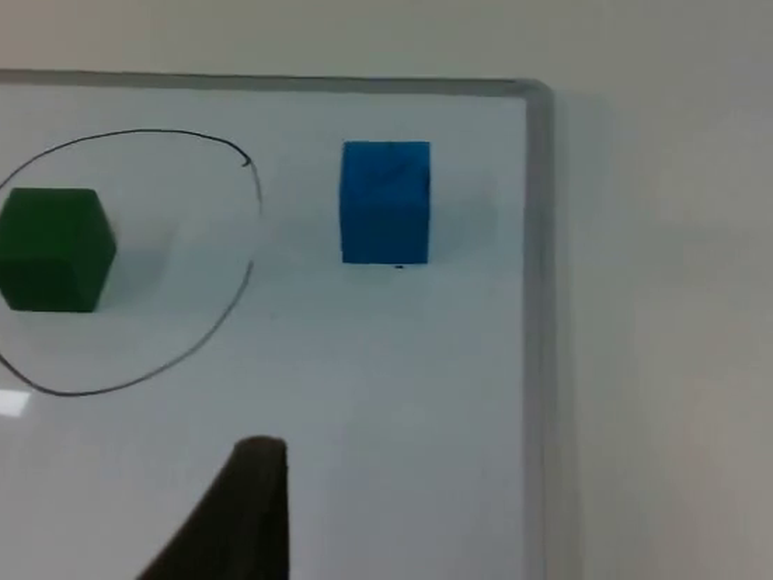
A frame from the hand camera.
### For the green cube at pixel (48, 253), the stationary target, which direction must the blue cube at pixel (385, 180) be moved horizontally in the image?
left

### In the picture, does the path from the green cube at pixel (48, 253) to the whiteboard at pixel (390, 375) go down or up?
down

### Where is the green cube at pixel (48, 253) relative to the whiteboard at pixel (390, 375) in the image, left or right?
left

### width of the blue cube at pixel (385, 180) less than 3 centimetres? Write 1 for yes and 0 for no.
0

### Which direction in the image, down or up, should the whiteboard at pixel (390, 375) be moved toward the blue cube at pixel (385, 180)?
up

